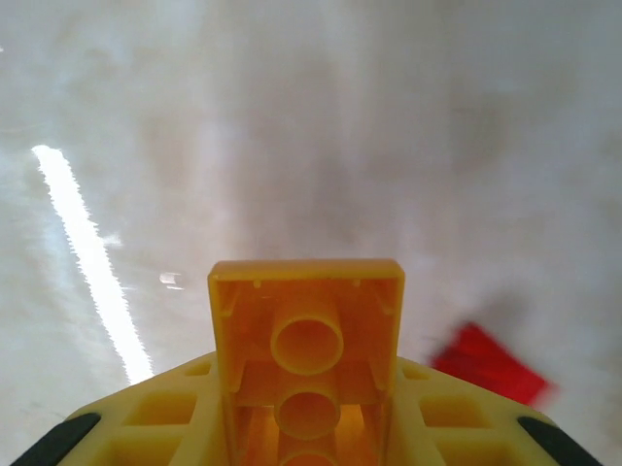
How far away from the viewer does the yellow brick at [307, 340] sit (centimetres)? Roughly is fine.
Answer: 8 cm
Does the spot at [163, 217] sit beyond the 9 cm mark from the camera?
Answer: yes
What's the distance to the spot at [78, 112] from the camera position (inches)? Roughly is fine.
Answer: 4 in
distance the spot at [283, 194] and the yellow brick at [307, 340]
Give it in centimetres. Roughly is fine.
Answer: 7 cm
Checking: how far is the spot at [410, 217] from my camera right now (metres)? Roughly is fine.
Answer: 0.14 m
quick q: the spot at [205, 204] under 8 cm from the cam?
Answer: no
